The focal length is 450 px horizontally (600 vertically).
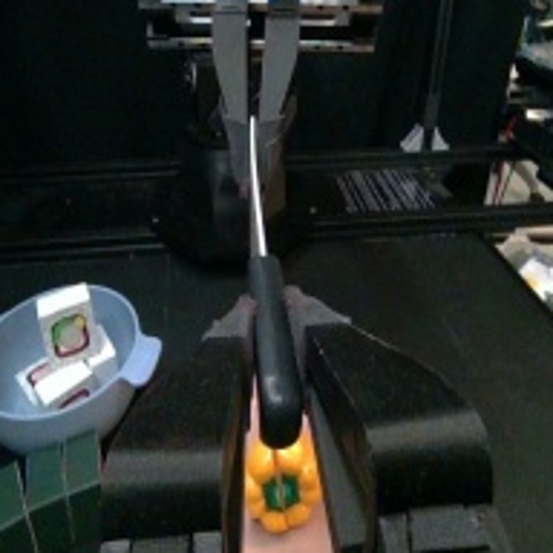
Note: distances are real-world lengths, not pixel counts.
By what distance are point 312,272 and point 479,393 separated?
18.5 centimetres

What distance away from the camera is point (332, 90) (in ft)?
2.289

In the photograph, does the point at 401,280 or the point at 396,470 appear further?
the point at 401,280

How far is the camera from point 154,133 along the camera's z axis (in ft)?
2.245

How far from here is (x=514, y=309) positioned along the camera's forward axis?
1.505 feet

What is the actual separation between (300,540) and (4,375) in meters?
0.222

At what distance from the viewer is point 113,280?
46.4 cm

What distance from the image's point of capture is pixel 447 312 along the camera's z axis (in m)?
0.451

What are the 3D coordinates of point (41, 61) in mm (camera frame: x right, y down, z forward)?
(-332, -228, 614)

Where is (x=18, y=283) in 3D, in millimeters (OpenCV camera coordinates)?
(-265, 6, 455)

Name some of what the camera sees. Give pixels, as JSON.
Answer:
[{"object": "squash", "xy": [275, 485]}, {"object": "black handle", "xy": [269, 349]}]

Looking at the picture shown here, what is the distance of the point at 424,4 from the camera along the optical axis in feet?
2.194

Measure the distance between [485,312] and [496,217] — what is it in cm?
15.3

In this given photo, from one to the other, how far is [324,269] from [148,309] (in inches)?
7.39

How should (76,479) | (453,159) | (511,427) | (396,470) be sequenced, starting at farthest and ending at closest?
(453,159)
(511,427)
(76,479)
(396,470)

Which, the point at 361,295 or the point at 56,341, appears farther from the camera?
the point at 361,295

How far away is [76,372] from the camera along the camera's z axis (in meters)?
0.302

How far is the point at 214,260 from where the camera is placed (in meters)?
0.477
